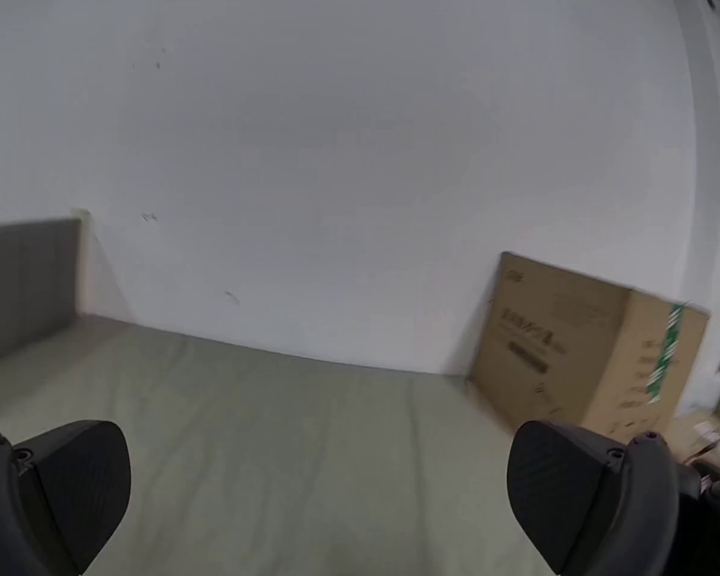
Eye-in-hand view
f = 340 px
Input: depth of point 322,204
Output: Close to 108.3 cm.
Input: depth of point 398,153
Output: Close to 108.6 cm.
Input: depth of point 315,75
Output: Close to 97.8 cm.
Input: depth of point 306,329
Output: Close to 116.7 cm.
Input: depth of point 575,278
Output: Close to 85.0 cm.
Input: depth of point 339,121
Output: Close to 103.0 cm.
